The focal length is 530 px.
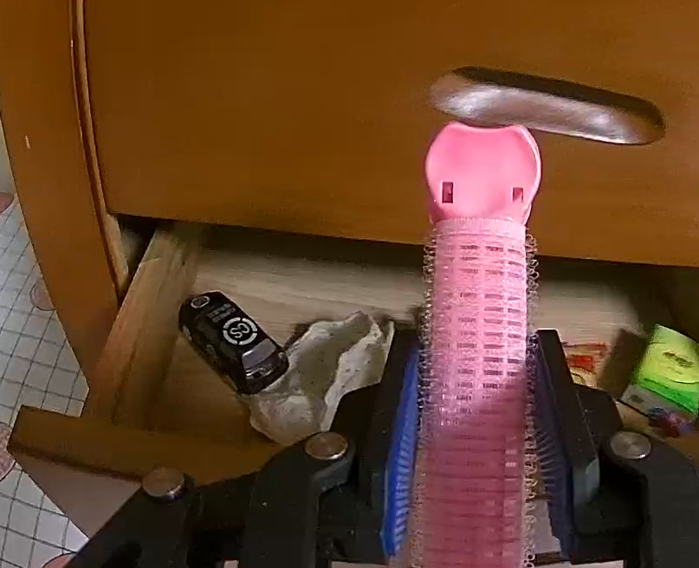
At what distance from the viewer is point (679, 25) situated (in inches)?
5.92

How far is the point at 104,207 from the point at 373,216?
12.4 centimetres

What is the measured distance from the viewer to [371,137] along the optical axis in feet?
0.643

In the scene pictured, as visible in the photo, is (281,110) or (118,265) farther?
(118,265)

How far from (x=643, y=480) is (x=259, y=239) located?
1.070ft

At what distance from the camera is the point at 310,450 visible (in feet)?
0.279

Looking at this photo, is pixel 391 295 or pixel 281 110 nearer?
pixel 281 110

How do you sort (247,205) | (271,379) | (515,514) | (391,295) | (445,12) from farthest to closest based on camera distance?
1. (391,295)
2. (271,379)
3. (247,205)
4. (445,12)
5. (515,514)

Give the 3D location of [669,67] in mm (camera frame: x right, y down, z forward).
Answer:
(120, -81, 164)

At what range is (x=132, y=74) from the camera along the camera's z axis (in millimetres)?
181

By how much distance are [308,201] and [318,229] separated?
0.015 metres

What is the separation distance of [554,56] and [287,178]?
11.4 cm

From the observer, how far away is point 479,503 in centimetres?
10.5

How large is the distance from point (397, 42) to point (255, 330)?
0.165 meters

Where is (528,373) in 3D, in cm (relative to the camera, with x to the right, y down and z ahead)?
(3.9, 2.1, 11.2)

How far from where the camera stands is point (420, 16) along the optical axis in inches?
6.34

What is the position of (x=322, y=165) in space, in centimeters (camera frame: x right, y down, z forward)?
(-1.1, -4.6, 20.6)

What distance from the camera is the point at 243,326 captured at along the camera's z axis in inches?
10.98

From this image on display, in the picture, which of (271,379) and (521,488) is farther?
(271,379)

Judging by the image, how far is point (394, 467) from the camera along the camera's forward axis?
0.083 metres

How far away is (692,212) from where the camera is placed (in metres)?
0.212

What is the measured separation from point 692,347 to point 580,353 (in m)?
0.076

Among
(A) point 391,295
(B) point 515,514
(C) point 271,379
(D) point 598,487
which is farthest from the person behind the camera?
(A) point 391,295
